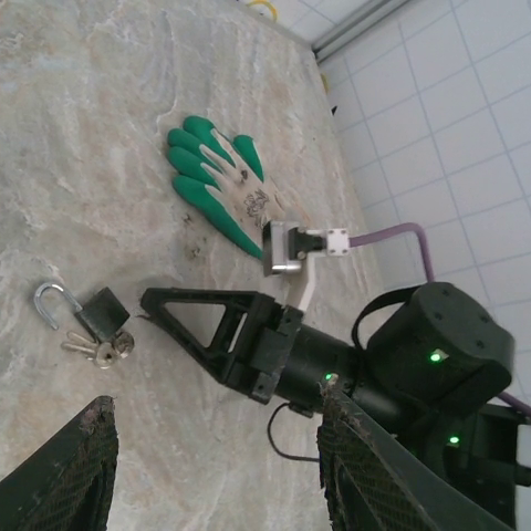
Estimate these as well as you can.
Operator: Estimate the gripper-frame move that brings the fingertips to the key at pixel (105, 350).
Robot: 7.9 cm left, 12.3 cm down, 18.0 cm forward
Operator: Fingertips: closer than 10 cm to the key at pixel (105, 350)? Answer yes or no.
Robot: No
